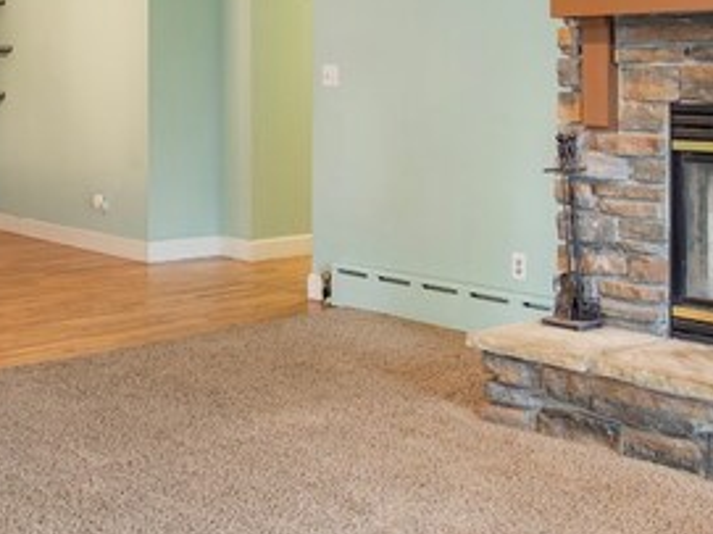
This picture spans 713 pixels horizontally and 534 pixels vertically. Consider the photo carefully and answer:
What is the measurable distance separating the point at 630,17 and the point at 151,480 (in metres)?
2.25

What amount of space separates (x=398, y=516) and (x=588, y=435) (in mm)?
927

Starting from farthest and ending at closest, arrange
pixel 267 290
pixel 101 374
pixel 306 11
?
pixel 306 11 → pixel 267 290 → pixel 101 374

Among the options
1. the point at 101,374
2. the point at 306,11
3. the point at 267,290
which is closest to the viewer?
the point at 101,374

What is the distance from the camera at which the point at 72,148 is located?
8.18 meters

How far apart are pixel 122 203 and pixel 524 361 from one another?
170 inches

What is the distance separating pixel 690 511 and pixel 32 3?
644 cm

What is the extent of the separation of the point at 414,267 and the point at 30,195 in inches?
152

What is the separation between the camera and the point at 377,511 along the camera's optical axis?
332 cm

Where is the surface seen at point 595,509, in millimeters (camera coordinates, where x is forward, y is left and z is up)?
(3397, -644, -652)

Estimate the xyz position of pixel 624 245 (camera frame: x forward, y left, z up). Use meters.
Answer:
(4.30, -0.93, 0.08)

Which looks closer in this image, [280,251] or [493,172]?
[493,172]

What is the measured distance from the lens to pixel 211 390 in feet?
14.8

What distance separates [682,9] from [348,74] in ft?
7.99

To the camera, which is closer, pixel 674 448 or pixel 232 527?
pixel 232 527

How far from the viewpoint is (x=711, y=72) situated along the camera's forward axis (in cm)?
402

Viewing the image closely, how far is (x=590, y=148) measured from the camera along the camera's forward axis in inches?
171

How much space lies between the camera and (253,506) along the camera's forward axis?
10.9 ft

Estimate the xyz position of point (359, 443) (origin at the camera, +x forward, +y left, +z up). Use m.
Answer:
(3.93, 0.00, -0.56)

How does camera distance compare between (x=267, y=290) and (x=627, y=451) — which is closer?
(x=627, y=451)

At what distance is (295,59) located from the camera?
784 centimetres

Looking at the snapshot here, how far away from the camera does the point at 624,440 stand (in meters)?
3.86

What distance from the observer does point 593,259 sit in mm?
4387
